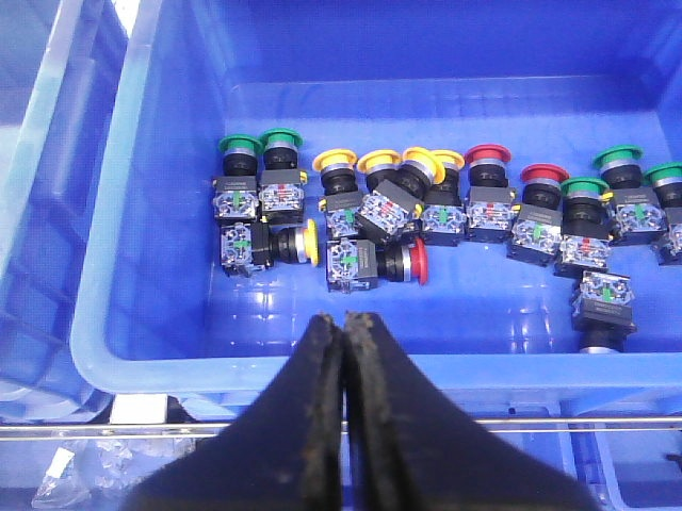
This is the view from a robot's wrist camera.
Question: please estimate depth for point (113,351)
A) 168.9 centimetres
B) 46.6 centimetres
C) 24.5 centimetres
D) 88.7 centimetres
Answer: C) 24.5 centimetres

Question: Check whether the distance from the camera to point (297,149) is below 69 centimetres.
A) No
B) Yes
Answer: B) Yes

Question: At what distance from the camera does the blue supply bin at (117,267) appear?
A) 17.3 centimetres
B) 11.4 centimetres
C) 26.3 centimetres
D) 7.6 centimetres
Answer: C) 26.3 centimetres

